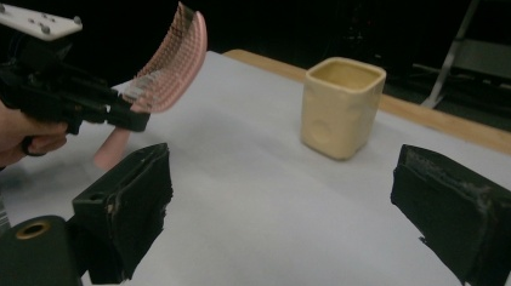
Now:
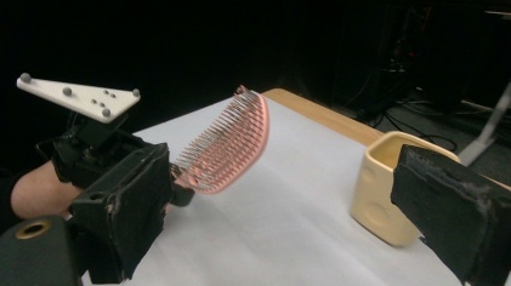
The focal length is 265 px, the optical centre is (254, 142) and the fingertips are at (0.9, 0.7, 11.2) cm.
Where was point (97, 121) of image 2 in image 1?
[37, 38]
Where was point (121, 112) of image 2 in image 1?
[63, 34]
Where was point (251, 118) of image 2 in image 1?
[192, 31]
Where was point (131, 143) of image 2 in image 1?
[81, 77]
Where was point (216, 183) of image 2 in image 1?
[166, 100]
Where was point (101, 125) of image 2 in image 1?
[42, 44]
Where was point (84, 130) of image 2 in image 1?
[24, 52]
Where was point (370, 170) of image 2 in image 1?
[311, 89]
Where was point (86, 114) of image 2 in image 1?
[24, 30]
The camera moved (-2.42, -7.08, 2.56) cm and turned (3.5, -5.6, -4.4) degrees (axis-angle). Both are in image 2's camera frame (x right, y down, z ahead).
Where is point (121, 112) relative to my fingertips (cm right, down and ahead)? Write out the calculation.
Match in image 1: (63, 34)
Lens distortion: small
Corrected for the turn = (63, 34) rotated by (-3.5, 5.6, 4.4) degrees = (111, 46)
Shift in y = 46 - 112 = -66 px
Pixels from centre = 46 - 142 = -96 px
Depth = (focal length * move down - pixels from centre * move ahead) / shift = (265 * (-7.08) - (-96) * 2.56) / (-66) = (-1876.2 - (-245.76)) / (-66) = -1630.44 / (-66) = 24.7 cm
Right of the camera = (x - centre x) * depth / focal length = (121 - 254) * 24.7 / 265 = -12.4 cm
Down from the camera = (y - centre y) * depth / focal length = (112 - 142) * 24.7 / 265 = -2.8 cm
From the fingertips = (right, down, depth) - fingertips = (-12.4, -2.8, 24.7) - (0.9, 0.7, 11.2) = (-13.3, -3.5, 13.5) cm
Between the fingers? no
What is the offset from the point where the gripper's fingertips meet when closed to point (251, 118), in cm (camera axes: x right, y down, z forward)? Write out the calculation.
Match in image 1: (192, 31)
Lens distortion: small
Corrected for the turn = (192, 31) rotated by (-3.5, 5.6, 4.4) degrees = (228, 48)
Shift in y = 48 - 118 = -70 px
Pixels from centre = 48 - 142 = -94 px
Depth = (focal length * move down - pixels from centre * move ahead) / shift = (265 * (-7.08) - (-94) * 2.56) / (-70) = (-1876.2 - (-240.64)) / (-70) = -1635.56 / (-70) = 23.4 cm
Right of the camera = (x - centre x) * depth / focal length = (251 - 254) * 23.4 / 265 = -0.3 cm
Down from the camera = (y - centre y) * depth / focal length = (118 - 142) * 23.4 / 265 = -2.1 cm
From the fingertips = (right, down, depth) - fingertips = (-0.3, -2.1, 23.4) - (0.9, 0.7, 11.2) = (-1.2, -2.8, 12.2) cm
Between the fingers? no
